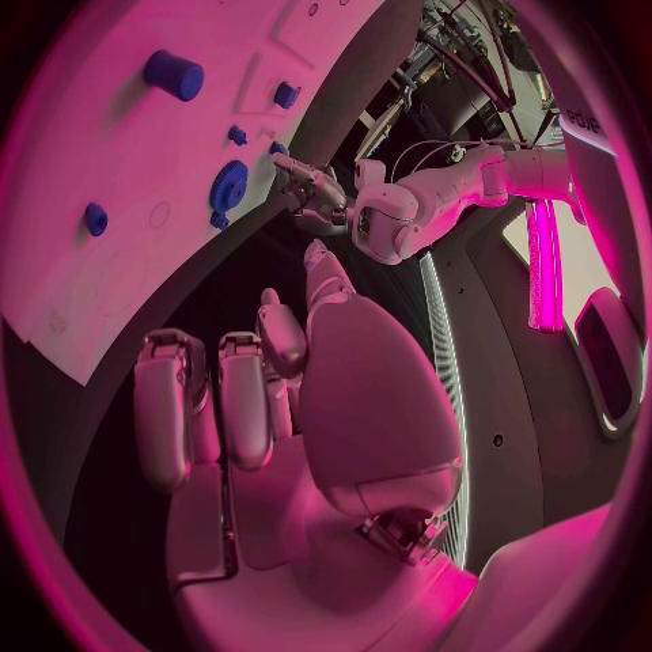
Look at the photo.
For this image, determine the depth of the point at (352, 260). [meters]
Answer:
1.33
Which of the point at (198, 279) and the point at (190, 159) is at the front, depth-wise?
Answer:
point at (190, 159)
Straight-line distance, the point at (446, 367) to the point at (314, 125)? [meters]
Answer:
1.94
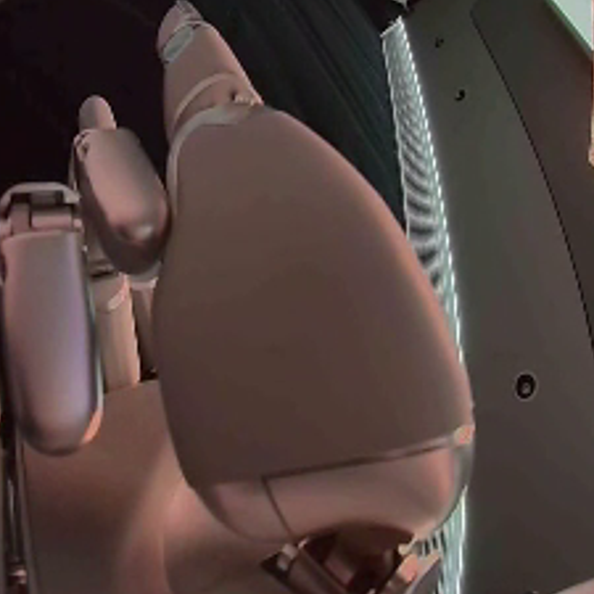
For this image, determine the depth of the point at (405, 157). [meters]
Answer:
2.19
Straight-line distance, the point at (450, 215) to the point at (516, 135)? [meters]
Answer:
0.51
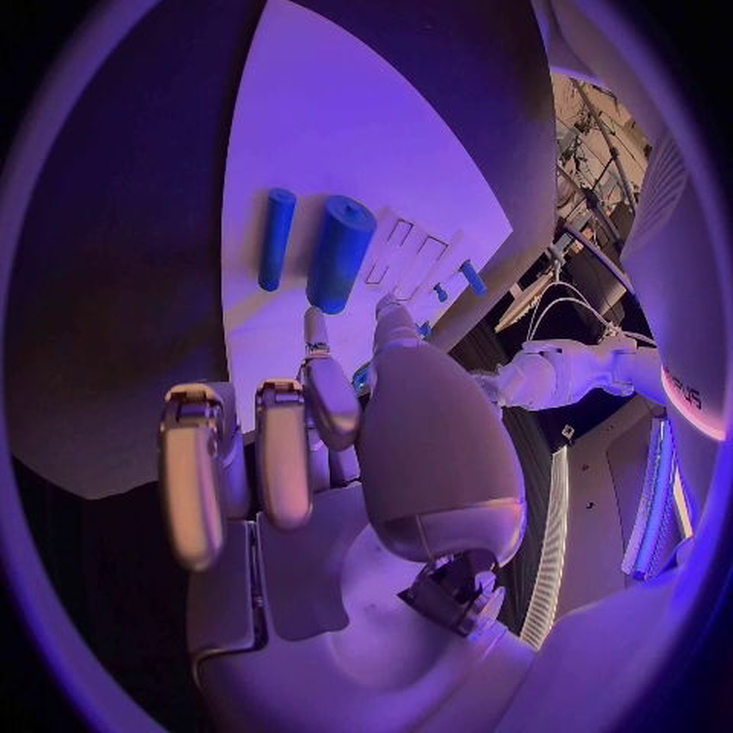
For this image, determine the depth of the point at (504, 385). [meters]
Answer:
0.34
Straight-line distance, the point at (251, 223) to the point at (199, 226)? [meters]
Answer:
0.03
